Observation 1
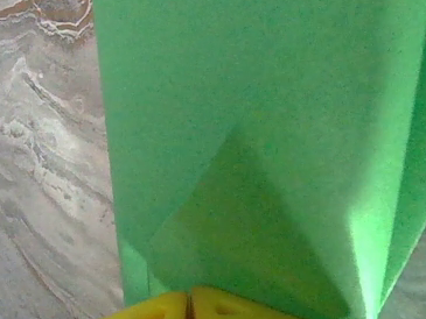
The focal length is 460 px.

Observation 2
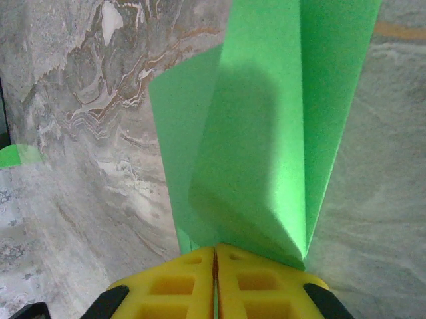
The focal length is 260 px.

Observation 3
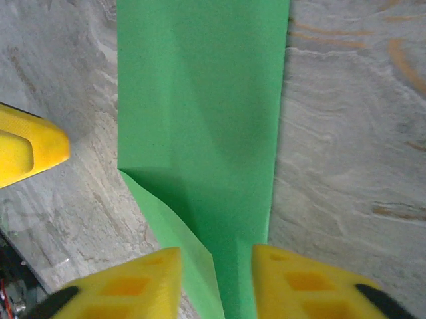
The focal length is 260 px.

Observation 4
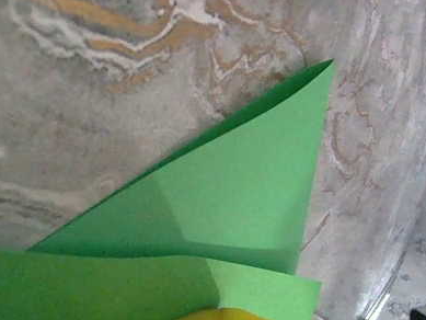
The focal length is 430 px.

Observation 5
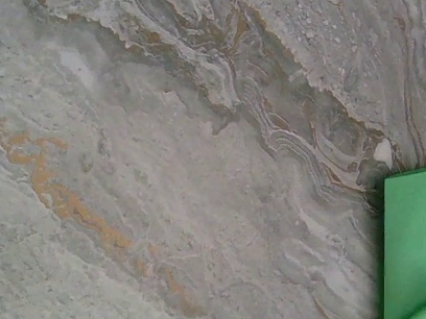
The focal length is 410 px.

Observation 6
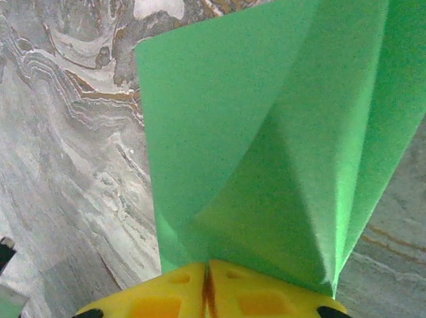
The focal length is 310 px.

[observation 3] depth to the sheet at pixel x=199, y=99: 11.7 centimetres
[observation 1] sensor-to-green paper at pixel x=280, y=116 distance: 7.4 centimetres
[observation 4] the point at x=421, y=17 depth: 16.9 centimetres
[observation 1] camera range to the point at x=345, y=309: 7.4 centimetres
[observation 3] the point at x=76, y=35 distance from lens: 17.3 centimetres
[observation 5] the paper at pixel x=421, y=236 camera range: 28.3 centimetres
